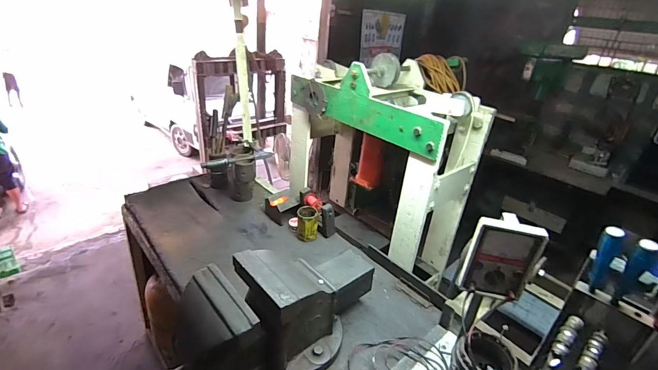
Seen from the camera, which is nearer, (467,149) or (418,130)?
(418,130)

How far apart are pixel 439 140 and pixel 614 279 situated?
1.800 feet

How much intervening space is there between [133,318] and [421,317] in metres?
1.653

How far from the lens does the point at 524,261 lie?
68.4cm

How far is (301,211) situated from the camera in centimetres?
128.8

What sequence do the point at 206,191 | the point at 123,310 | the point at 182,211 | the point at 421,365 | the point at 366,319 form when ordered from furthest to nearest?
the point at 123,310, the point at 206,191, the point at 182,211, the point at 366,319, the point at 421,365

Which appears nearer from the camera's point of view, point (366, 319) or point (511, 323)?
point (366, 319)

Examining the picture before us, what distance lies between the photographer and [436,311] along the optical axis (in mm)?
1037

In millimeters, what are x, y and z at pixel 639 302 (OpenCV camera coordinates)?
(532, 201, 573)

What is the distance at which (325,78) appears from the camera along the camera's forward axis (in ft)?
4.801

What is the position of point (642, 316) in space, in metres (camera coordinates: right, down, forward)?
(0.524, 0.220, 0.559)

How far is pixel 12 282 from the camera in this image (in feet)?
6.553

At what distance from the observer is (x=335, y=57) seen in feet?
8.841

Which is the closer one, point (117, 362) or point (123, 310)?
point (117, 362)

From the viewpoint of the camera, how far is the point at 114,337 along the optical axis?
1.775m

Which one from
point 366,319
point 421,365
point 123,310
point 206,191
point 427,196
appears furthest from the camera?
point 123,310

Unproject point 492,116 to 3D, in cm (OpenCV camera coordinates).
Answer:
(57.5, -24.1, 118.1)

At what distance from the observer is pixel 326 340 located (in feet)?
2.855

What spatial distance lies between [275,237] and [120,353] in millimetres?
1154

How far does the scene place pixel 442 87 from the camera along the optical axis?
1304mm

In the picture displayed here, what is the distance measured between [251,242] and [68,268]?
1679 millimetres

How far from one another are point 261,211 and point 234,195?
0.148 metres

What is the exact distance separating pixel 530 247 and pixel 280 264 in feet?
1.798
